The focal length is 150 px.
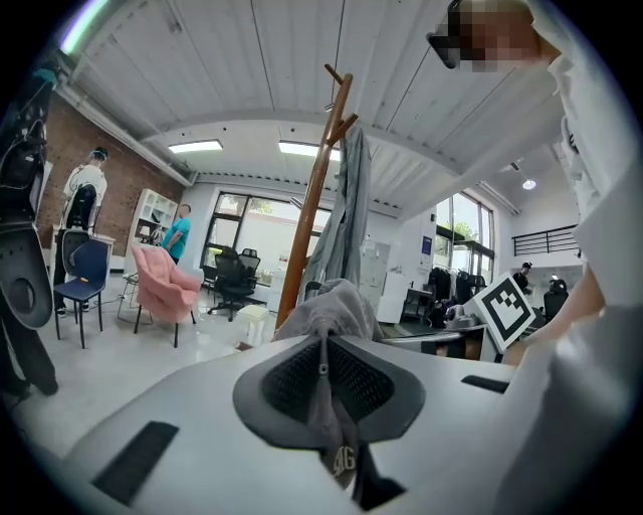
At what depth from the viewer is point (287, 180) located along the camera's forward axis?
10.960 ft

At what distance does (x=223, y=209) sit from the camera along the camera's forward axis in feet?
11.636

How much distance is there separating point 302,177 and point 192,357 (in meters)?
3.537

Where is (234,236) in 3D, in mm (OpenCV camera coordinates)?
(-2183, -555, 3525)

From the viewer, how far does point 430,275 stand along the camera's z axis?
10.863 feet

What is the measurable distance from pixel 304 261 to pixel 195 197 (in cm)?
475.8

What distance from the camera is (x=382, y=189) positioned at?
289.4cm

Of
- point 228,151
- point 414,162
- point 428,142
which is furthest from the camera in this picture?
point 228,151

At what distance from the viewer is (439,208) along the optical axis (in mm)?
3611

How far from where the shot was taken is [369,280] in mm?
3006

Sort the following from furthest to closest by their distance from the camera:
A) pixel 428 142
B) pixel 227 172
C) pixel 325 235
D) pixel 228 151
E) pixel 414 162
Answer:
pixel 227 172
pixel 228 151
pixel 414 162
pixel 428 142
pixel 325 235

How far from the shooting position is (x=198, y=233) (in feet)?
10.468

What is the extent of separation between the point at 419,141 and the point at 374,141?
656 millimetres

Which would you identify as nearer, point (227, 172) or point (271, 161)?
point (271, 161)

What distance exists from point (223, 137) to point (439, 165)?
11.317 ft

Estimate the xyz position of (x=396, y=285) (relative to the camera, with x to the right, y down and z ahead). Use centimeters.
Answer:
(161.4, 56.6, 301.2)

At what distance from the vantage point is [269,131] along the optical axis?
186.4cm

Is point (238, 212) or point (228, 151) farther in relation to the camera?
point (238, 212)

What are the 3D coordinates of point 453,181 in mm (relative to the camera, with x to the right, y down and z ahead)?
(2036, -1184, 1729)

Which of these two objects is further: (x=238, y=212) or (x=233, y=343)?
(x=238, y=212)

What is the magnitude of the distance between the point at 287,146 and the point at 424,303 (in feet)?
13.567

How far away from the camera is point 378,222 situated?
339.1 centimetres

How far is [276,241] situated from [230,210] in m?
1.560
